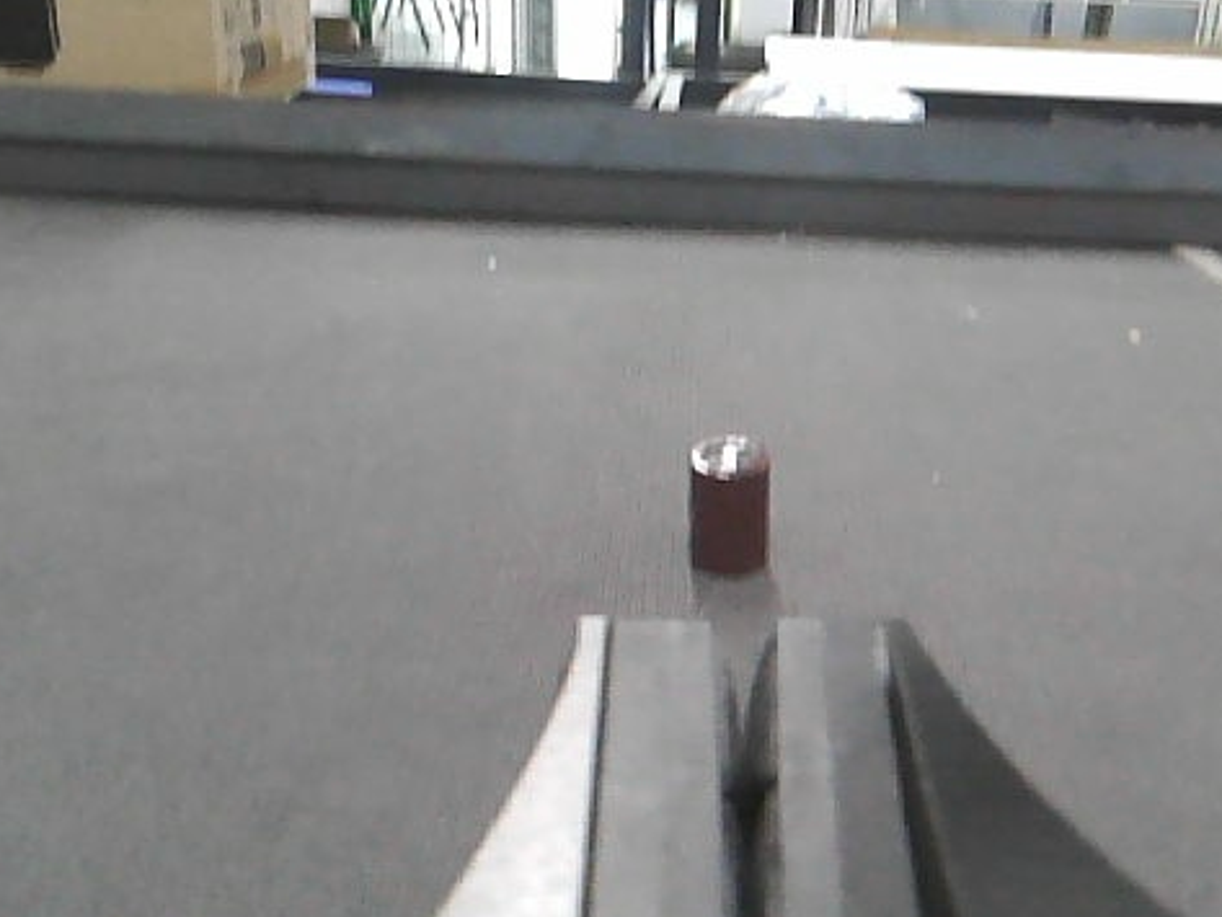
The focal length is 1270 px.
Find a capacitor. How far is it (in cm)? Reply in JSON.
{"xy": [732, 504], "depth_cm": 45.2}
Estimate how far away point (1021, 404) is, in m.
0.630
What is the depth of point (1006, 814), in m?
0.089
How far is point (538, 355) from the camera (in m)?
0.658
